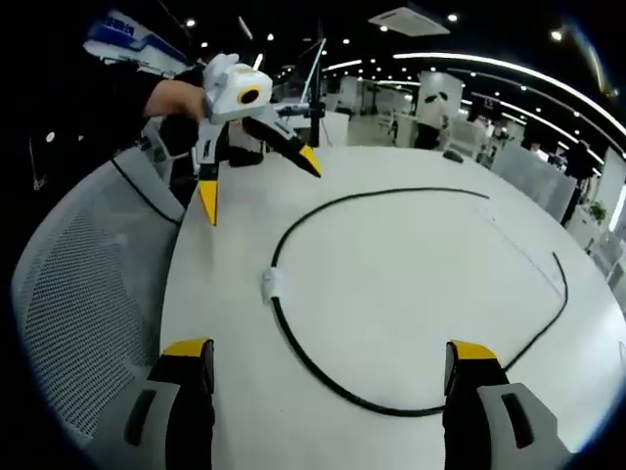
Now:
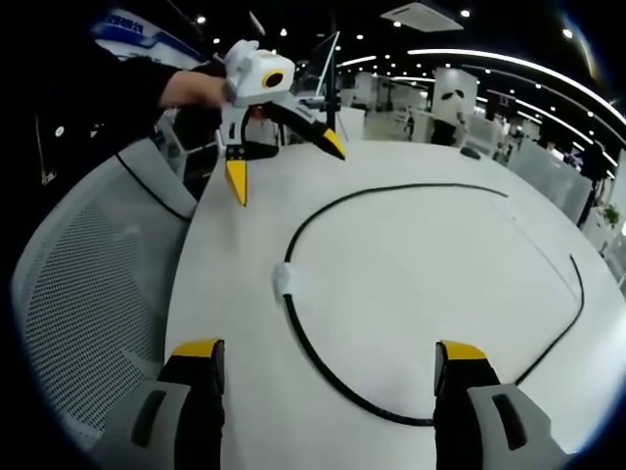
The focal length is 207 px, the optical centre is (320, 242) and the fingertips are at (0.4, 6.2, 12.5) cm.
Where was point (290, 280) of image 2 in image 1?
[277, 284]
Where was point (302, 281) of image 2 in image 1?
[288, 284]
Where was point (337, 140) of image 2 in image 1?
[314, 156]
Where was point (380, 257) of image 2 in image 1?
[362, 260]
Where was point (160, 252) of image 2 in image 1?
[153, 256]
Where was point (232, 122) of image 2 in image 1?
[207, 140]
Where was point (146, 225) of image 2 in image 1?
[138, 230]
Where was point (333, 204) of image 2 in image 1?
[316, 210]
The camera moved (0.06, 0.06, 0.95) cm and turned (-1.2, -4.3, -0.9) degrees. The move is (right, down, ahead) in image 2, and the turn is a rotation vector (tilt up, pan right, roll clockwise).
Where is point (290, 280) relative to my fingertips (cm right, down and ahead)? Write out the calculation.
Match in image 1: (277, 284)
Lens distortion: small
Corrected for the turn = (277, 284) rotated by (1.2, 4.3, 0.9) degrees = (293, 278)
Parallax in x = 293 - 290 = 3 px, too small to triangulate
Depth by eye ≈ 19.0 cm
Right of the camera = (x - centre x) · depth / focal length = (290 - 320) · 19.0 / 207 = -2.8 cm
Down from the camera = (y - centre y) · depth / focal length = (280 - 242) · 19.0 / 207 = 3.5 cm
Offset = (right, down, depth) - fingertips = (-2.8, 3.5, 19.0) - (0.4, 6.2, 12.5) = (-3.2, -2.7, 6.5) cm
Is that point where the fingertips would close? no
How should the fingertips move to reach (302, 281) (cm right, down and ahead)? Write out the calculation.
Match in image 1: (288, 284)
Lens distortion: small
Corrected for the turn = (288, 284) rotated by (1.2, 4.3, 0.9) degrees = (303, 279)
Parallax in y = 279 - 281 = -2 px, too small to triangulate
Depth by eye ≈ 19.8 cm
Right of the camera = (x - centre x) · depth / focal length = (302 - 320) · 19.8 / 207 = -1.7 cm
Down from the camera = (y - centre y) · depth / focal length = (281 - 242) · 19.8 / 207 = 3.7 cm
Offset = (right, down, depth) - fingertips = (-1.7, 3.7, 19.8) - (0.4, 6.2, 12.5) = (-2.1, -2.5, 7.3) cm
Is that point where the fingertips would close? no
